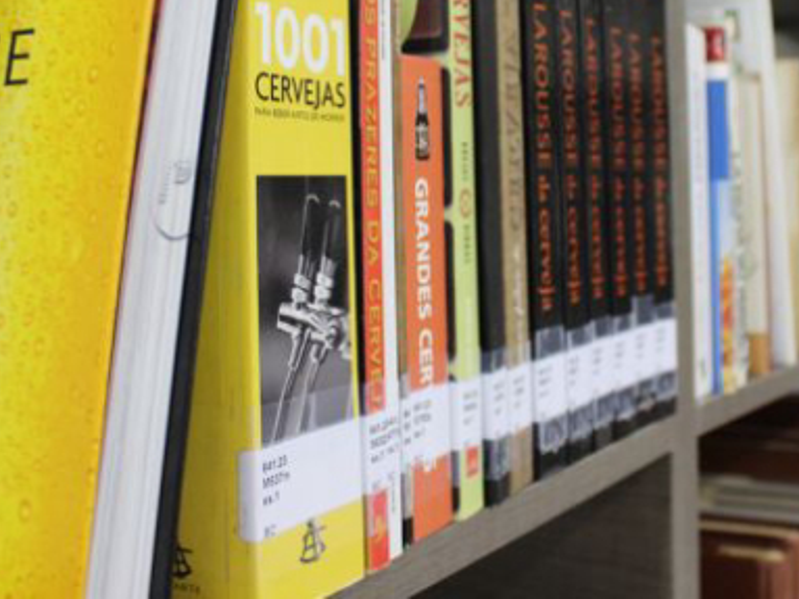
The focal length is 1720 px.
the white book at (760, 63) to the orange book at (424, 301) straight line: 43.8 centimetres.
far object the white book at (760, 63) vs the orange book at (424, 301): The white book.
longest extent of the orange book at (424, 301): 20.3 centimetres.
